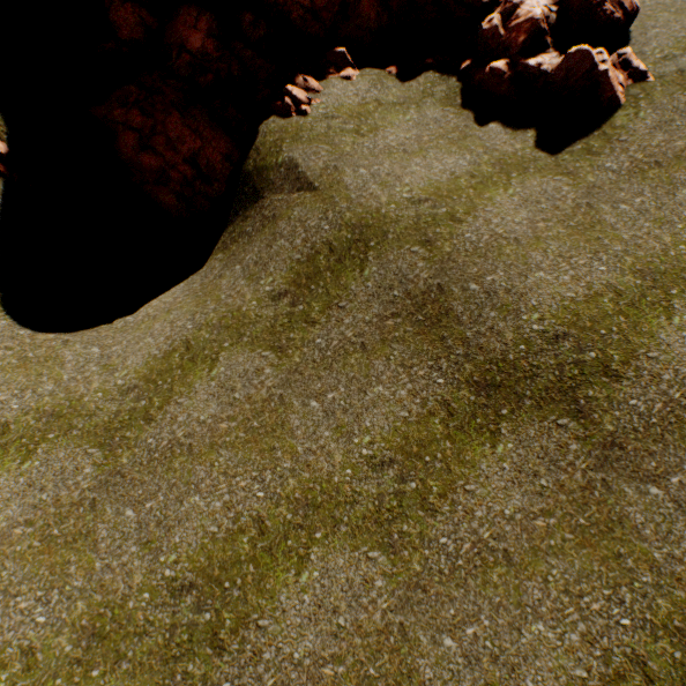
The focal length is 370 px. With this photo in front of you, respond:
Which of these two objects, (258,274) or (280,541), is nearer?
(280,541)

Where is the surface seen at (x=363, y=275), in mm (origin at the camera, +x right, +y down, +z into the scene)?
(339, -1154, 6196)

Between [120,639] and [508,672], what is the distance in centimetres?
458

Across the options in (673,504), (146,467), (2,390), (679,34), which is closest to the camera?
(673,504)

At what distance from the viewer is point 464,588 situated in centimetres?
447

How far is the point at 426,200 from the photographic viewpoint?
654cm

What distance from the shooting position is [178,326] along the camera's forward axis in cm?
674

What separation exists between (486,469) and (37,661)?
596 cm

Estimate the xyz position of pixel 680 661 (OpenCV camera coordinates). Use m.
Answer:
(3.48, 3.27, 3.89)

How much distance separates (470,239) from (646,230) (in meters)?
2.70

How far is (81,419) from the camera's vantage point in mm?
6032

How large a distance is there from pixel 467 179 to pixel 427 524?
5833mm

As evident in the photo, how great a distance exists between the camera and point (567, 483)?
4.70 m

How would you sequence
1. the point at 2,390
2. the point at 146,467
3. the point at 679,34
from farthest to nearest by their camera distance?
the point at 679,34 > the point at 2,390 > the point at 146,467

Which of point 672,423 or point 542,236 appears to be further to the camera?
point 542,236

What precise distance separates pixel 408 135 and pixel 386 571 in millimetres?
7842

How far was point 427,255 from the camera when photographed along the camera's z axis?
19.8 ft

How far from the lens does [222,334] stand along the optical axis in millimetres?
6344

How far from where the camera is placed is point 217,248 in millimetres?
8040

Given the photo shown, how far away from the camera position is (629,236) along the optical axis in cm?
576

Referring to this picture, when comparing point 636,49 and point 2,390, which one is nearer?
point 2,390

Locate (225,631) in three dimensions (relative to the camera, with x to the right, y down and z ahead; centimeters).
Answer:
(-141, 346, 456)

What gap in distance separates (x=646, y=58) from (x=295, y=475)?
1036 cm
